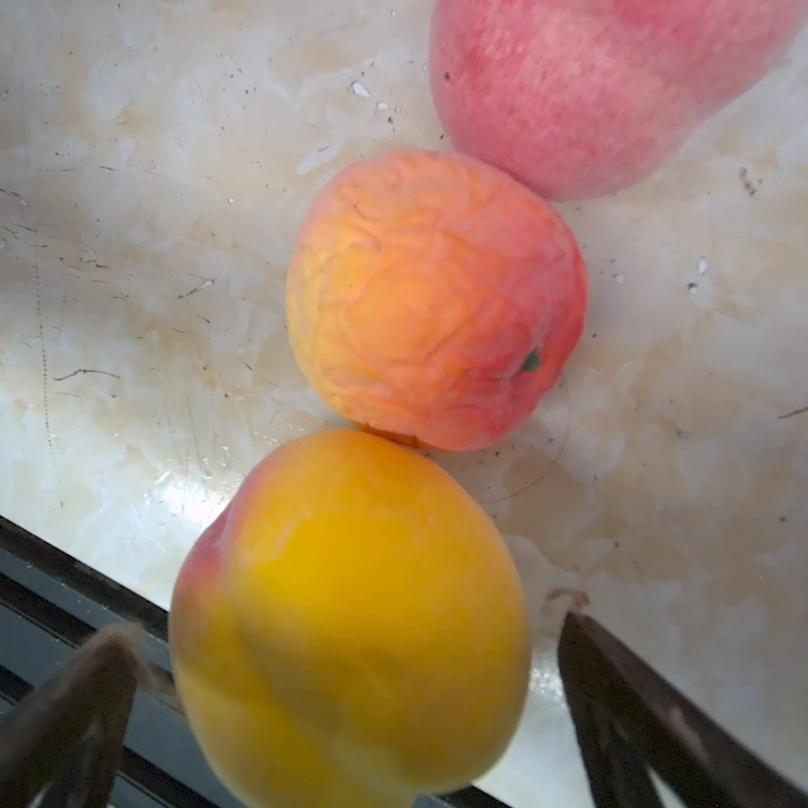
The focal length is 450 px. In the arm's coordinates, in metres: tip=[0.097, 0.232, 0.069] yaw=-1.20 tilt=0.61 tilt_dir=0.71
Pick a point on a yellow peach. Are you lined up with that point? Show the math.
Yellow peach: pixel (345, 559)
Spot straight below the gripper: (349, 649)
Error right in the picture ≈ 0.003 m
Error up in the picture ≈ 0.020 m
Picture right, in the arm's axes = (cos(yaw), sin(yaw)) = (cos(-1.20), sin(-1.20)) = (0.362, -0.932)
Picture up, in the arm's axes = (-sin(yaw), cos(yaw)) = (0.932, 0.362)
Move = error right × picture right + error up × picture up = 0.003 × (0.362, -0.932) + 0.020 × (0.932, 0.362) = (0.020, 0.004) m
Target = tip + move = (0.097, 0.232) + (0.020, 0.004) = (0.117, 0.236) m
Distance to move = √(0.020² + 0.004²) = 0.02040 m
Lined up (within 0.02 m)? 0.02040 ≥ 0.02, so no
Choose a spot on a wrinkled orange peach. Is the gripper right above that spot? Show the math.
Wrinkled orange peach: pixel (435, 300)
Spot straight below the gripper: (349, 649)
Error right in the picture ≈ 0.019 m
Error up in the picture ≈ 0.066 m
Picture right, in the arm's axes = (cos(yaw), sin(yaw)) = (cos(-1.20), sin(-1.20)) = (0.362, -0.932)
Picture up, in the arm's axes = (-sin(yaw), cos(yaw)) = (0.932, 0.362)
Move = error right × picture right + error up × picture up = 0.019 × (0.362, -0.932) + 0.066 × (0.932, 0.362) = (0.068, 0.006) m
Target = tip + move = (0.097, 0.232) + (0.068, 0.006) = (0.165, 0.238) m
Distance to move = √(0.068² + 0.006²) = 0.068 m
Lined up (within 0.02 m)? 0.068 ≥ 0.02, so no
